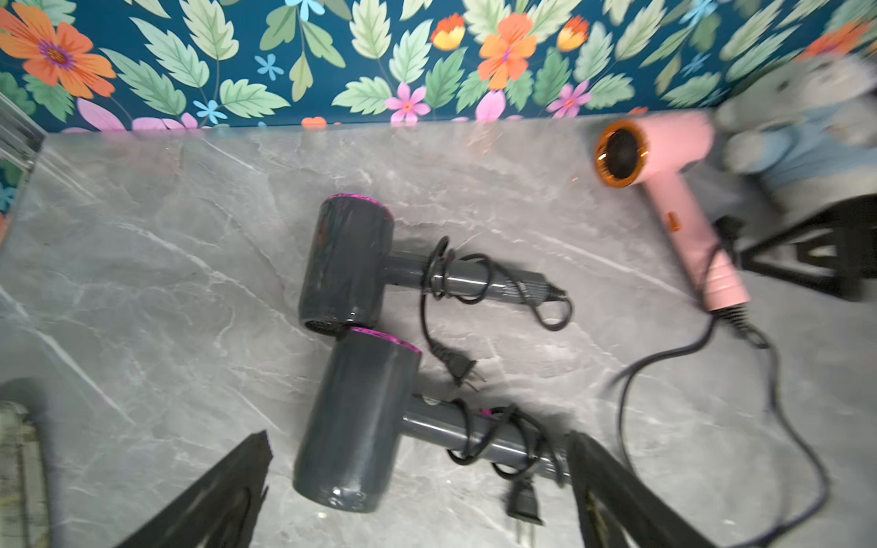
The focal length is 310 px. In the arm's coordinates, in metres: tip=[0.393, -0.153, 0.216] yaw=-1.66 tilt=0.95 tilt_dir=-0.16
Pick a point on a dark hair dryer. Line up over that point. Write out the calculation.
Dark hair dryer: pixel (354, 265)
Where the gripper would land: (401, 445)
Gap right in the picture ≈ -0.048 m
Gap up in the picture ≈ 0.131 m
Picture right, in the arm's axes = (cos(yaw), sin(yaw)) = (cos(-1.66), sin(-1.66)) = (-0.089, -0.996)
Picture up, in the arm's axes = (-sin(yaw), cos(yaw)) = (0.996, -0.089)
Move = gap right × picture right + gap up × picture up = -0.048 × (-0.089, -0.996) + 0.131 × (0.996, -0.089) = (0.135, 0.036) m
Goal = tip + move = (0.393, -0.153) + (0.135, 0.036) = (0.528, -0.117) m
Length of the move = √(0.135² + 0.036²) = 0.140 m
Already lined up (within 0.02 m)? 0.140 ≥ 0.02, so no
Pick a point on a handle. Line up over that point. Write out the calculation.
Handle: pixel (689, 229)
Where the gripper would land: (401, 445)
Gap right in the picture ≈ 0.323 m
Gap up in the picture ≈ 0.206 m
Picture right, in the arm's axes = (cos(yaw), sin(yaw)) = (cos(-1.66), sin(-1.66)) = (-0.089, -0.996)
Picture up, in the arm's axes = (-sin(yaw), cos(yaw)) = (0.996, -0.089)
Move = gap right × picture right + gap up × picture up = 0.323 × (-0.089, -0.996) + 0.206 × (0.996, -0.089) = (0.176, -0.340) m
Goal = tip + move = (0.393, -0.153) + (0.176, -0.340) = (0.569, -0.493) m
Length of the move = √(0.176² + (-0.340)²) = 0.383 m
Already lined up (within 0.02 m)? 0.383 ≥ 0.02, so no
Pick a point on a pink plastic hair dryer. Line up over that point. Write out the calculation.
Pink plastic hair dryer: pixel (647, 147)
Where the gripper would land: (401, 445)
Gap right in the picture ≈ 0.270 m
Gap up in the picture ≈ 0.284 m
Picture right, in the arm's axes = (cos(yaw), sin(yaw)) = (cos(-1.66), sin(-1.66)) = (-0.089, -0.996)
Picture up, in the arm's axes = (-sin(yaw), cos(yaw)) = (0.996, -0.089)
Move = gap right × picture right + gap up × picture up = 0.270 × (-0.089, -0.996) + 0.284 × (0.996, -0.089) = (0.259, -0.294) m
Goal = tip + move = (0.393, -0.153) + (0.259, -0.294) = (0.652, -0.447) m
Length of the move = √(0.259² + (-0.294)²) = 0.392 m
Already lined up (within 0.02 m)? 0.392 ≥ 0.02, so no
